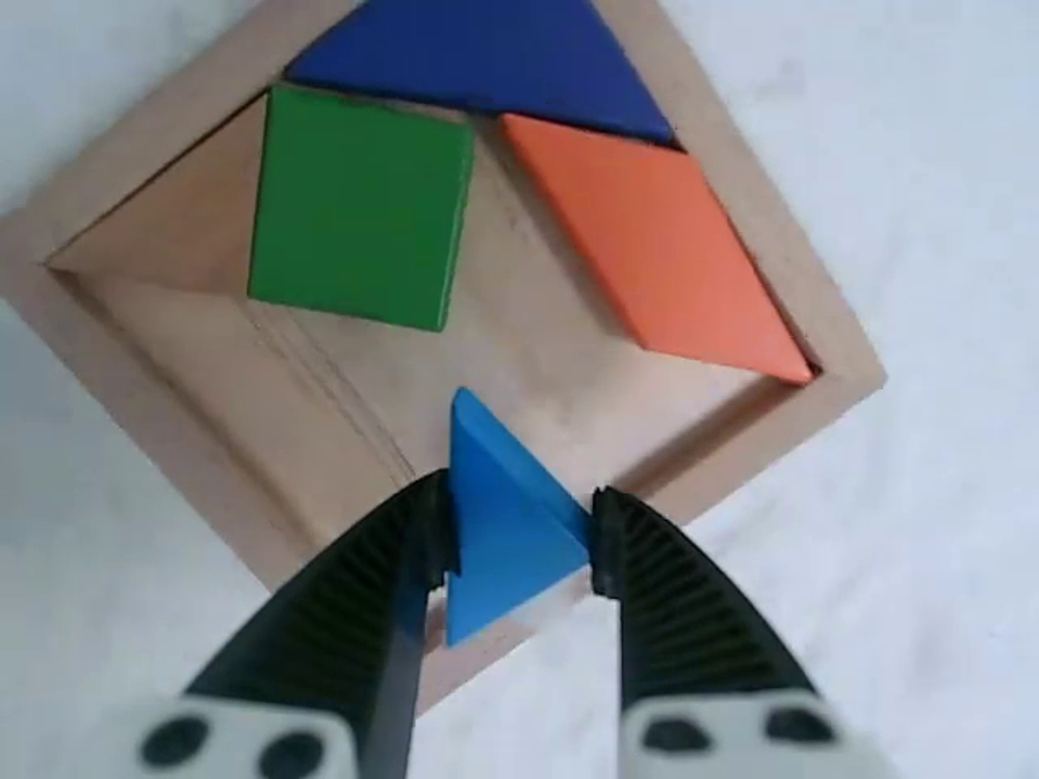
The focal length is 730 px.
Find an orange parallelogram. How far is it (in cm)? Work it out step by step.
Location: (650, 244)
Edge pixels: (599, 284), (721, 207)
Size in the image = √((721 - 599)² + (284 - 207)²) = 144 px
True size ≈ 2.5 cm
Distance = focal length × true size / size in the image = 730 × 2.5 / 144 = 12.7 cm
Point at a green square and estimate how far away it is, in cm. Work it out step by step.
Location: (361, 202)
Edge pixels: (338, 313), (375, 104)
Size in the image = √((375 - 338)² + (313 - 104)²) = 212 px
True size ≈ 3.5 cm
Distance = focal length × true size / size in the image = 730 × 3.5 / 212 = 12.1 cm
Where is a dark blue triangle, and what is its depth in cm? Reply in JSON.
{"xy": [489, 55], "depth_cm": 12.0}
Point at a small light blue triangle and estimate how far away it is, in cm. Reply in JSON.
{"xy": [495, 512], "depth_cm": 12.2}
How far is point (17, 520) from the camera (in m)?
0.142
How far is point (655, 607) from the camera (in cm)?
9.6
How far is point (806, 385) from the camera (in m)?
0.143
